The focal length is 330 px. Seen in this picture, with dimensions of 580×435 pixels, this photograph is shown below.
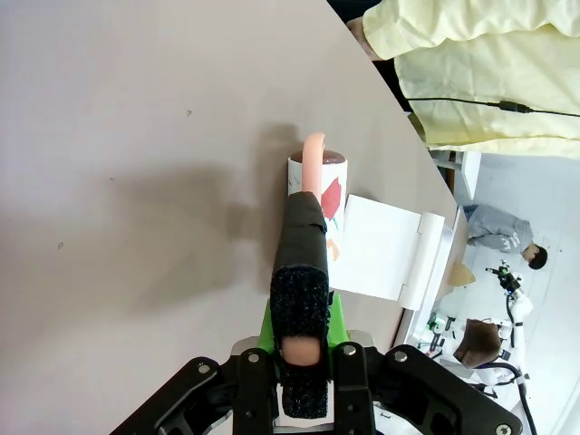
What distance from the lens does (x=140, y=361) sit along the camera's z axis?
0.175 m

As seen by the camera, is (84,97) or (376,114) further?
(376,114)

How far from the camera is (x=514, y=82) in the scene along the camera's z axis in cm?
45.3

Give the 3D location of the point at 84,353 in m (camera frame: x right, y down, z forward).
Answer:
(-0.114, 0.064, 0.142)

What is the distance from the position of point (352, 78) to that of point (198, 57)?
178 mm

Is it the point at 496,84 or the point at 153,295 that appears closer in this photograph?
the point at 153,295

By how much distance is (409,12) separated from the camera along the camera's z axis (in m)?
0.420

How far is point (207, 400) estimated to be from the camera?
3.65 inches

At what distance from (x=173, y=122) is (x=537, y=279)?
3.653 metres

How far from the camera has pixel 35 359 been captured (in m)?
0.118

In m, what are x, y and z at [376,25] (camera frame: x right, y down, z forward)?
(0.134, -0.351, 0.461)

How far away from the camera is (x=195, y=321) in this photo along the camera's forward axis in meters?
0.206

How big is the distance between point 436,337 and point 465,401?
2245mm

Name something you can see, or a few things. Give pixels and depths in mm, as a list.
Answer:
- table [137, 136]: 144 mm
- roller [328, 194]: 228 mm

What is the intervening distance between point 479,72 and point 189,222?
0.578 metres

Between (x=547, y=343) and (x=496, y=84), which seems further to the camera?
(x=547, y=343)

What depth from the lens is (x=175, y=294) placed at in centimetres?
18.8

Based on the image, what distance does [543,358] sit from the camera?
8.347ft
